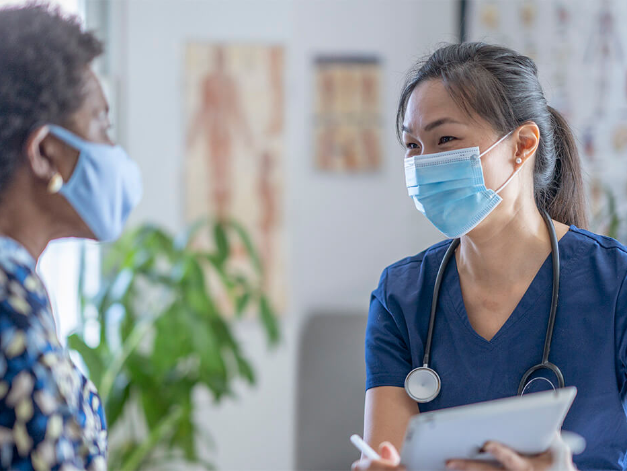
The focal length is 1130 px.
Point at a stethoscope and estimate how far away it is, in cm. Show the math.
Position in the image: (431, 379)
Edges: (407, 393), (558, 275)
Span in the image = √((558 - 407)² + (393 - 275)²) = 192 px
Real span ≈ 22.3 cm
Depth = focal length × real span / span in the image = 1130 × 22.3 / 192 = 131.2 cm
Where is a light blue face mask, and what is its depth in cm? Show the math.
Position in the image: (453, 188)
Edges: (406, 171), (497, 204)
Span in the image = √((497 - 406)² + (204 - 171)²) = 97 px
Real span ≈ 11.5 cm
Depth = focal length × real span / span in the image = 1130 × 11.5 / 97 = 134.0 cm
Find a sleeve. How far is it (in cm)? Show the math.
Position in the image: (386, 342)
Edges: (382, 272), (388, 385)
Span in the image = √((388 - 382)² + (385 - 272)²) = 113 px
Real span ≈ 13.7 cm
Depth = focal length × real span / span in the image = 1130 × 13.7 / 113 = 137.0 cm
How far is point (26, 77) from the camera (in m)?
1.086
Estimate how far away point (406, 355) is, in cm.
136.0
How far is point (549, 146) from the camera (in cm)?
137.0
